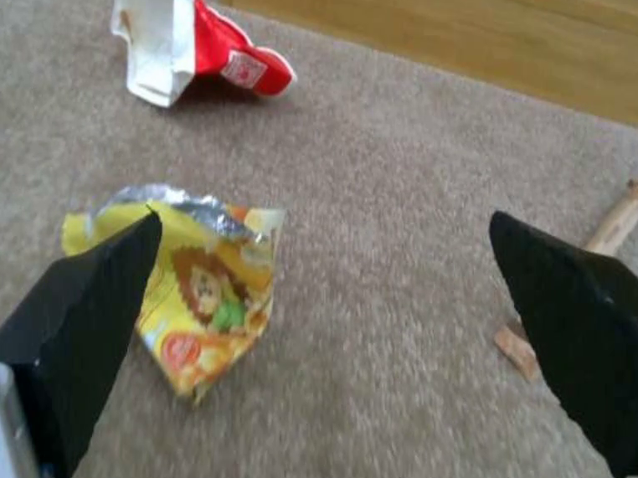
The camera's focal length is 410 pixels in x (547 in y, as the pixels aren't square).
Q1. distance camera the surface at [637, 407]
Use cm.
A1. The depth is 8.2 centimetres.

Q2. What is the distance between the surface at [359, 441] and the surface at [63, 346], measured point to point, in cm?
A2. About 18.0 centimetres.

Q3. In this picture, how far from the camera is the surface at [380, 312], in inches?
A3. Around 11.2 inches.

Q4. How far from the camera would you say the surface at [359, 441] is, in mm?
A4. The camera is 227 millimetres from the surface at [359, 441].

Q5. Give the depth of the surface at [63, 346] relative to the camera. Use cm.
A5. It's 7.7 centimetres away.

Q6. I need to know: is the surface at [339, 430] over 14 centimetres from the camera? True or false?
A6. True.

